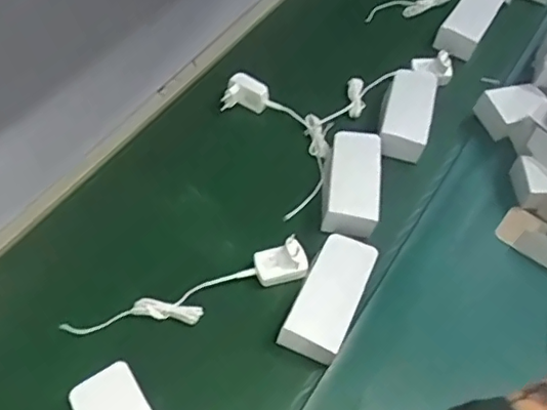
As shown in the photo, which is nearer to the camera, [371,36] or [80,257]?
[80,257]

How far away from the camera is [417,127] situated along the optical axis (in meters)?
0.818

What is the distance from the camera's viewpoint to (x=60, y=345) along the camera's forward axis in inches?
30.23

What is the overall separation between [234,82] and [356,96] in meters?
0.187

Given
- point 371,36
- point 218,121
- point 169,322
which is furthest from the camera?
point 371,36

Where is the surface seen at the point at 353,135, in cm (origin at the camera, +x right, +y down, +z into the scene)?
(11.0, -9.5, 80.3)

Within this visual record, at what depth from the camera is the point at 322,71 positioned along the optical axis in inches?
35.63

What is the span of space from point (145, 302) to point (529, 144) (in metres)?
0.548

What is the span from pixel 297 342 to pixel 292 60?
0.482 m

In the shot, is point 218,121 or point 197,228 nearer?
point 197,228

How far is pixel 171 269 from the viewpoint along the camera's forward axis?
772 millimetres

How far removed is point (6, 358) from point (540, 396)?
0.655 m

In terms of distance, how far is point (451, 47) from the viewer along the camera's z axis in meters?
0.974

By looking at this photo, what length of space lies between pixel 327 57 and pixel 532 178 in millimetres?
348

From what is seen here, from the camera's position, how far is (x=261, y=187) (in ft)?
2.679

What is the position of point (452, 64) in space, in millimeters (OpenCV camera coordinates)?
(278, -219, 914)

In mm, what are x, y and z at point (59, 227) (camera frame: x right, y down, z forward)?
(-287, 30, 788)

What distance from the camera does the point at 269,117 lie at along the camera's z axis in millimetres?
865

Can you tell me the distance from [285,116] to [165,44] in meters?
0.344

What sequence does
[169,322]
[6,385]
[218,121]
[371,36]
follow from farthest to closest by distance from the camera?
[371,36]
[218,121]
[6,385]
[169,322]

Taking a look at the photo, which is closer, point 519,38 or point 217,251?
point 217,251

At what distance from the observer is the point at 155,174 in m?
0.777

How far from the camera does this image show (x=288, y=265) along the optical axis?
69.8cm
